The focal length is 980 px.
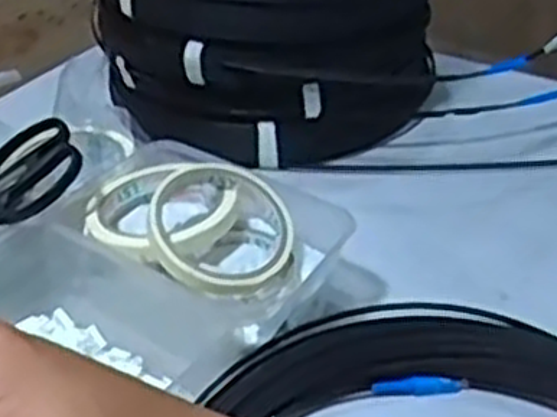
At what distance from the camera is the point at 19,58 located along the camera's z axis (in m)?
1.060

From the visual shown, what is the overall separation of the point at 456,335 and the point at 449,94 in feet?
1.072

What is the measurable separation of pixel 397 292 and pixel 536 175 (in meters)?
0.182

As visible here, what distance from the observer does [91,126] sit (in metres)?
0.748

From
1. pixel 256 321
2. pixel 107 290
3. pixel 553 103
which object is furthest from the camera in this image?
pixel 553 103

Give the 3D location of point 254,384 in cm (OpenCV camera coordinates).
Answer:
(-1.4, 10.1, 58.4)

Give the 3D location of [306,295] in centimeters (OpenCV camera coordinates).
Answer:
(1.7, 5.2, 61.1)

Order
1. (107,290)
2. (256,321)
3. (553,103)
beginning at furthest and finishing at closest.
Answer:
(553,103), (107,290), (256,321)

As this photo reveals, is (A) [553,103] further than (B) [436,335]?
Yes

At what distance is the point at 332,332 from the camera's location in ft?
1.939

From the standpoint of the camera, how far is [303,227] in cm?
65.6

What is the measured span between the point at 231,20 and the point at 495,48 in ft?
2.990

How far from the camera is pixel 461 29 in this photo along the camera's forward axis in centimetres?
154.4

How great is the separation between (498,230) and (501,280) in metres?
0.054

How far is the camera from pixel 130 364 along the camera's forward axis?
59.2 cm

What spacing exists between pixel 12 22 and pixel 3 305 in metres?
0.487

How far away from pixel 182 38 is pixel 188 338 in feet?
0.733

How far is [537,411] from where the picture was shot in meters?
0.566

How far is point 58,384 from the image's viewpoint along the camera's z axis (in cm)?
25.0

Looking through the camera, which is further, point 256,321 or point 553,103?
point 553,103

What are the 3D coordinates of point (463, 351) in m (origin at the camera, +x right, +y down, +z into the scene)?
(0.105, 0.080, 0.577)

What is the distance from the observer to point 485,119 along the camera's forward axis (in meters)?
0.782
